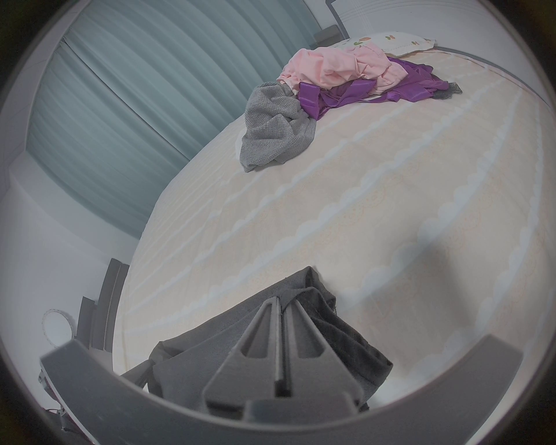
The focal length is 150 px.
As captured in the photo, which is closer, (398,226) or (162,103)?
(398,226)

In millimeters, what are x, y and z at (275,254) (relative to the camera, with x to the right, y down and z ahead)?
(-2, 33, 157)

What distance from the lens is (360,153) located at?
0.162 meters

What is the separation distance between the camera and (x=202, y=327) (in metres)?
0.145

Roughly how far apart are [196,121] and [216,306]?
1.470 m

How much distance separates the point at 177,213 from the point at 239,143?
32.0 centimetres

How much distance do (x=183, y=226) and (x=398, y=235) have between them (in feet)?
1.391

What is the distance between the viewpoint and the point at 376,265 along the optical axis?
0.331ft

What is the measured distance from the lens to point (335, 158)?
18.1cm

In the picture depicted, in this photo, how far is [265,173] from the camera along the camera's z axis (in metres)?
0.250

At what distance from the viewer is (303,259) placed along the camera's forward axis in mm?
138

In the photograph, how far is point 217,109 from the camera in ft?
3.399

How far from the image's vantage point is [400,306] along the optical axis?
0.254 ft

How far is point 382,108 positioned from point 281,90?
0.180 meters

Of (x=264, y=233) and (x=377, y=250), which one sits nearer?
(x=377, y=250)

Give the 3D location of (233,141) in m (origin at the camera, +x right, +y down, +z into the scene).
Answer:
(-0.170, -0.309, 0.518)

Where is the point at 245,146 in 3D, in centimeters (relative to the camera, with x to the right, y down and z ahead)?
(-6.5, -15.2, 27.6)

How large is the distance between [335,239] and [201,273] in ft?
0.648

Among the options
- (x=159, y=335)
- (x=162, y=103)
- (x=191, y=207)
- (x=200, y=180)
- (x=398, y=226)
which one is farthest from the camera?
(x=162, y=103)

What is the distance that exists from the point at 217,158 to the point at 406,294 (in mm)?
613

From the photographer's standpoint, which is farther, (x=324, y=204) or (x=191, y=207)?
(x=191, y=207)

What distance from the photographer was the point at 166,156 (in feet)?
3.848

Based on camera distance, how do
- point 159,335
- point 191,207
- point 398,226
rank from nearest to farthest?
1. point 398,226
2. point 159,335
3. point 191,207
